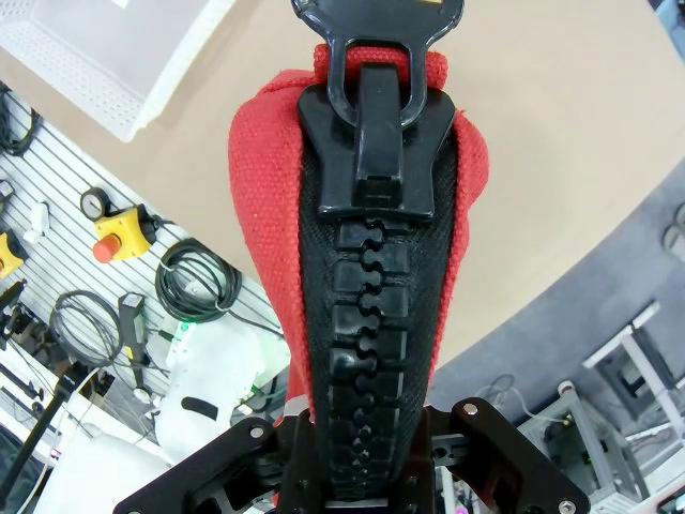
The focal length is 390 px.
1. From where this photo was taken, how far away is the spot at (244, 332) (centimetres)?
About 66.2 centimetres.
2. From where this photo was taken, how far away is the spot at (168, 320) (centimetres)?
About 68.7 centimetres.
3. From where this photo was taken, how far away is the spot at (554, 421) (centimetres)?
About 177.8 centimetres.
4. From where this photo was taken, how far away is the spot at (657, 386) (centimetres)?
About 124.7 centimetres.
5. From where this photo was taken, how far away is the spot at (454, 146) (centimetres)?
About 7.4 centimetres.
6. From where this photo was taken, how far away is the spot at (44, 38) (centimetres)?
About 30.4 centimetres.
